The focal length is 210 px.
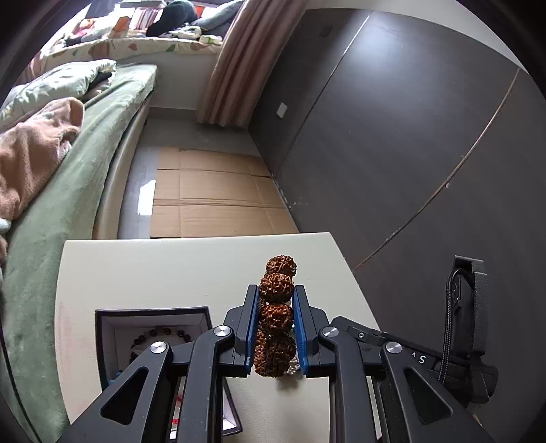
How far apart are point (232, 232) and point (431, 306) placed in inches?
31.73

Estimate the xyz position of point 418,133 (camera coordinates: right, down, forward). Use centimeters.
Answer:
(45.6, -32.8, 49.0)

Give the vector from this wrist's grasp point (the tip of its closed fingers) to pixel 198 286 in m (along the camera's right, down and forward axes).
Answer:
(-0.091, 0.024, 0.103)

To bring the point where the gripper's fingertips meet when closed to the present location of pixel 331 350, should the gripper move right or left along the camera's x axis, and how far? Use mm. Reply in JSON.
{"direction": "right", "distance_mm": 23}

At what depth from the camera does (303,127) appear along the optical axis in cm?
99.1

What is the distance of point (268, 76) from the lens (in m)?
1.25

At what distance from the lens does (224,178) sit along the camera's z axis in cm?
109.4

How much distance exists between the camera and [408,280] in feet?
1.83

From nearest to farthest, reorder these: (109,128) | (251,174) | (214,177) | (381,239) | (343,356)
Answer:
1. (343,356)
2. (109,128)
3. (381,239)
4. (214,177)
5. (251,174)

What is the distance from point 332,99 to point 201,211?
0.80 meters

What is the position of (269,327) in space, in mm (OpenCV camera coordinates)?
(-3, 49, 108)

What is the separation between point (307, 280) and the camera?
0.30 meters

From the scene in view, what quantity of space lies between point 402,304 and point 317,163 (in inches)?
27.58

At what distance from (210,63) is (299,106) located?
77.0cm

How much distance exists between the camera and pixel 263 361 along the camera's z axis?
110 mm

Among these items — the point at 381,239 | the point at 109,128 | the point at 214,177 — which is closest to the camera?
the point at 109,128

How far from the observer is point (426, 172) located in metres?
0.49

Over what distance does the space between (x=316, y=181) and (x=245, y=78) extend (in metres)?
0.96

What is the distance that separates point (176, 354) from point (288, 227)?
39.09 inches

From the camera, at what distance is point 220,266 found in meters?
0.26

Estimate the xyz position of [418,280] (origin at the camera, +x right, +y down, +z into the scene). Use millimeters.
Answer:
(443, 134, 527)

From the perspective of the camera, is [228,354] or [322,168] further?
[322,168]

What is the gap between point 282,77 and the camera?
1.13 metres

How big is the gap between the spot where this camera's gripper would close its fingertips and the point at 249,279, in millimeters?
144

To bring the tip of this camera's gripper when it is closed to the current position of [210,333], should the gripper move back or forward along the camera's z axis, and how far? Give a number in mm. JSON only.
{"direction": "back", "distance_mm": 52}

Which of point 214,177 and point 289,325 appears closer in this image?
point 289,325

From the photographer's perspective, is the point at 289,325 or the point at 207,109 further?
the point at 207,109
